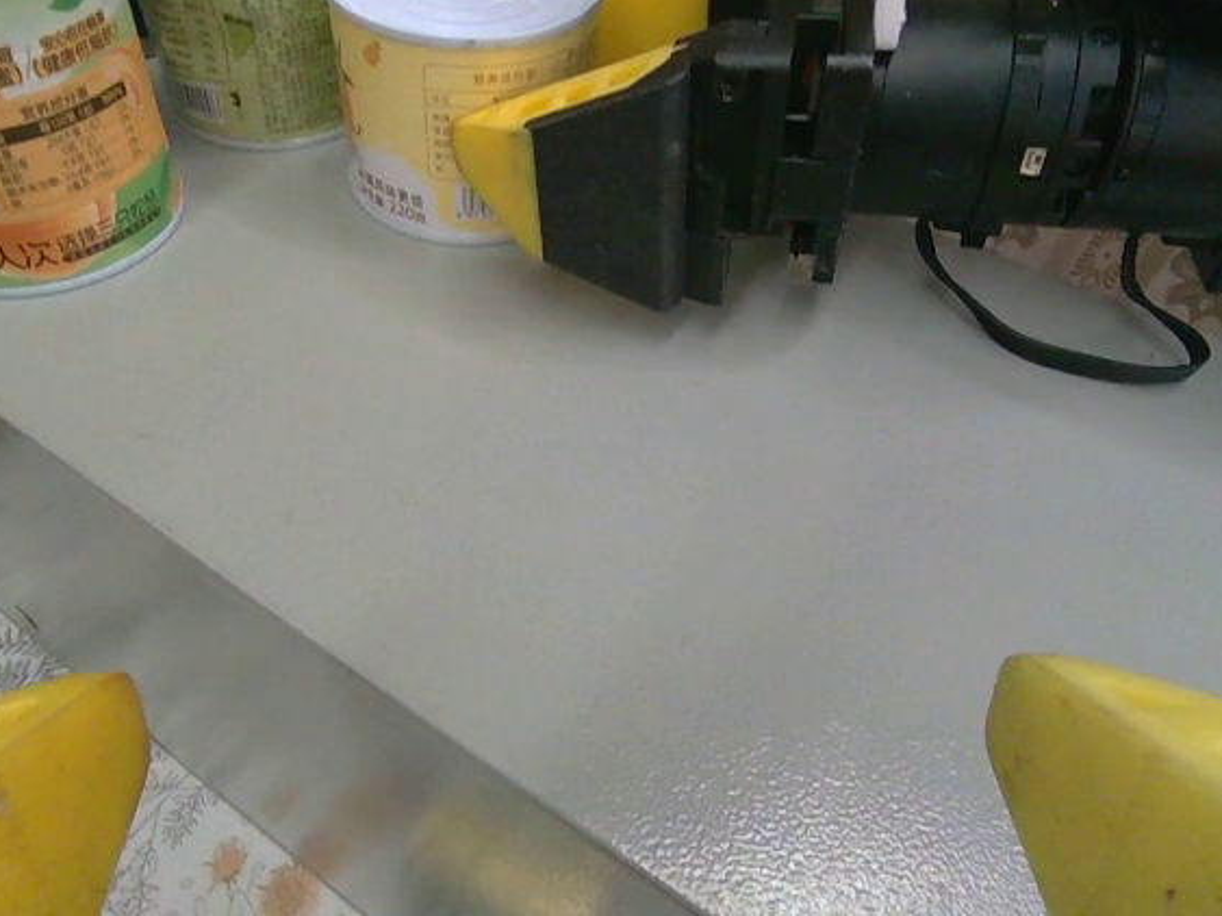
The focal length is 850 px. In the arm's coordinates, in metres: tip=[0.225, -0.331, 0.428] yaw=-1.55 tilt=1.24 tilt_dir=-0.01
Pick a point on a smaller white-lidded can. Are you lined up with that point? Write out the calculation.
Smaller white-lidded can: at (459, 14)
Spot straight below the gripper: (542, 873)
Error right in the picture ~ -0.023 m
Error up in the picture ~ 0.177 m
Picture right, in the arm's axes = (cos(yaw), sin(yaw)) = (cos(-1.55), sin(-1.55)) = (0.021, -1.000)
Picture up, in the arm's axes = (-sin(yaw), cos(yaw)) = (1.000, 0.021)
Move = error right * picture right + error up * picture up = -0.023 * (0.021, -1.000) + 0.177 * (1.000, 0.021) = (0.177, 0.027) m
Target = tip + move = (0.225, -0.331) + (0.177, 0.027) = (0.402, -0.304) m
Distance to move = sqrt(0.177**2 + 0.027**2) = 0.179 m
Lined up (within 0.02 m)? 0.179 >= 0.02, so no
